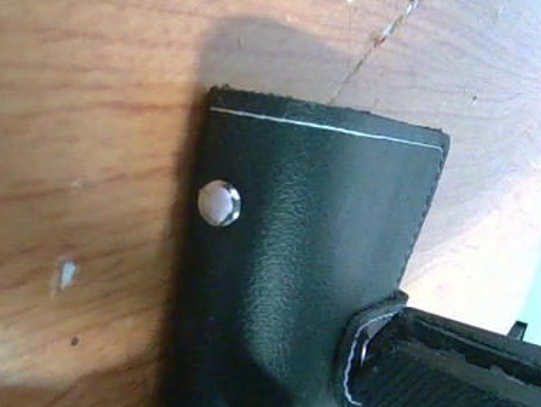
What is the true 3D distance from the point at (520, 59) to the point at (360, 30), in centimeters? 17.2
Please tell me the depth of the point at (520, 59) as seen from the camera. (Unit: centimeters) 26.8
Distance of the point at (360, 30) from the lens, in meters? 0.125
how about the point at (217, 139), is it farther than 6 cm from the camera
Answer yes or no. yes
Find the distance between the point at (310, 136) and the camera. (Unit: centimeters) 8.3
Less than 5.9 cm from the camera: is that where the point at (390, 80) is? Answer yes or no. no
